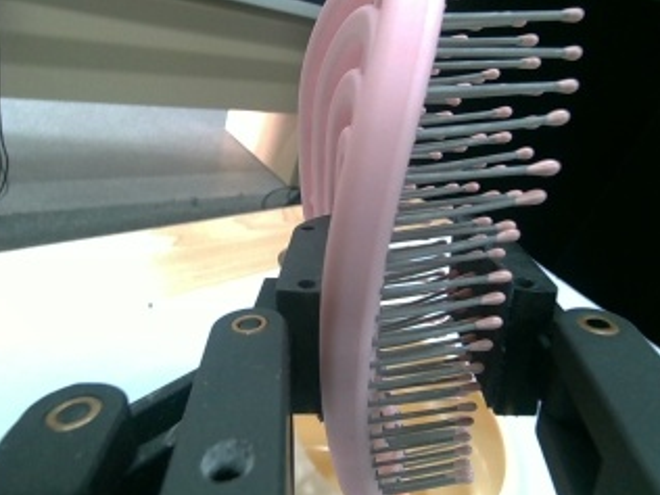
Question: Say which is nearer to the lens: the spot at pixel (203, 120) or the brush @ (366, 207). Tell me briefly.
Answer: The brush @ (366, 207) is closest.

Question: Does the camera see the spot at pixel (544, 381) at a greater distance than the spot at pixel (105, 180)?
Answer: no

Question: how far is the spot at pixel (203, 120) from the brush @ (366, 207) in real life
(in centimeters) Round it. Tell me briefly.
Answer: I'd say 233 cm.

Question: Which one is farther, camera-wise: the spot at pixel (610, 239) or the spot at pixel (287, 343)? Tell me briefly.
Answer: That would be the spot at pixel (610, 239).

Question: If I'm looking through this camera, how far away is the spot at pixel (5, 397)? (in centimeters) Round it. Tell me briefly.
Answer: The camera is 22 cm from the spot at pixel (5, 397).

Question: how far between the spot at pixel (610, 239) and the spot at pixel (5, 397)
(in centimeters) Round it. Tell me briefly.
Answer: About 112 cm, straight-line.

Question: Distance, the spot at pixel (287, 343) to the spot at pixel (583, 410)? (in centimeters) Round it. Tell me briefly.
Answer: Straight line: 5 cm.

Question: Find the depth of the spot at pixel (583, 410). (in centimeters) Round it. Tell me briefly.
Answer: I'd estimate 6 cm.

